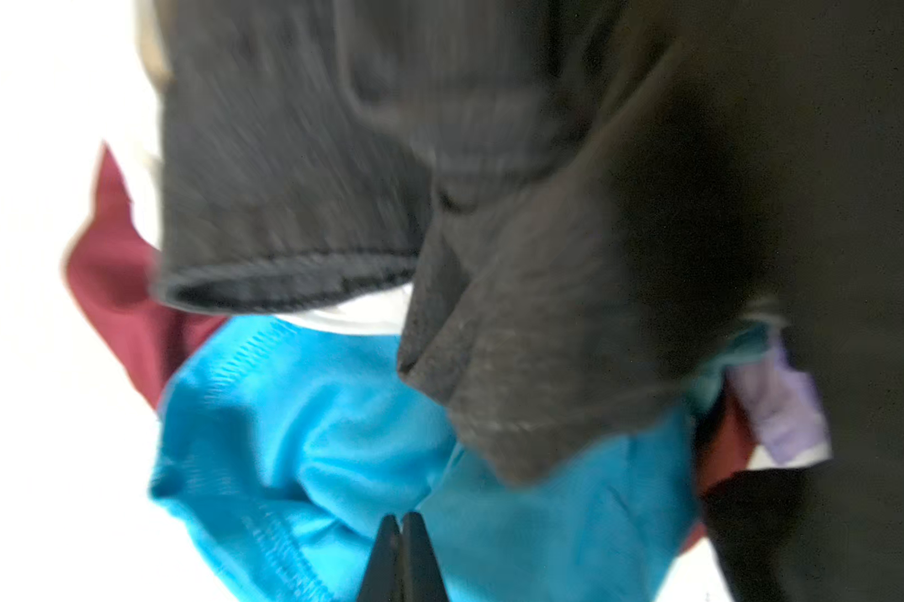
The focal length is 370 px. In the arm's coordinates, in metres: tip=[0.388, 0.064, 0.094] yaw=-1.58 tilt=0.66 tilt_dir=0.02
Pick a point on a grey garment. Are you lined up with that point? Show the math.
Grey garment: pixel (296, 171)
Spot straight below the gripper: (398, 504)
Error right in the image ≈ -0.023 m
Error up in the image ≈ 0.080 m
Image right, in the arm's axes = (cos(yaw), sin(yaw)) = (cos(-1.58), sin(-1.58)) = (-0.009, -1.000)
Image up, in the arm's axes = (-sin(yaw), cos(yaw)) = (1.000, -0.009)
Move = error right × image right + error up × image up = -0.023 × (-0.009, -1.000) + 0.080 × (1.000, -0.009) = (0.080, 0.022) m
Goal = tip + move = (0.388, 0.064) + (0.080, 0.022) = (0.468, 0.086) m
Length of the move = √(0.080² + 0.022²) = 0.083 m
Lined up (within 0.02 m)? 0.083 ≥ 0.02, so no
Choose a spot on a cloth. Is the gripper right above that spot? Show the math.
Cloth: pixel (318, 429)
Spot straight below the gripper: (398, 504)
Error right in the image ≈ -0.027 m
Error up in the image ≈ 0.023 m
Image right, in the arm's axes = (cos(yaw), sin(yaw)) = (cos(-1.58), sin(-1.58)) = (-0.009, -1.000)
Image up, in the arm's axes = (-sin(yaw), cos(yaw)) = (1.000, -0.009)
Move = error right × image right + error up × image up = -0.027 × (-0.009, -1.000) + 0.023 × (1.000, -0.009) = (0.023, 0.027) m
Goal = tip + move = (0.388, 0.064) + (0.023, 0.027) = (0.411, 0.091) m
Length of the move = √(0.023² + 0.027²) = 0.035 m
Lined up (within 0.02 m)? 0.035 ≥ 0.02, so no
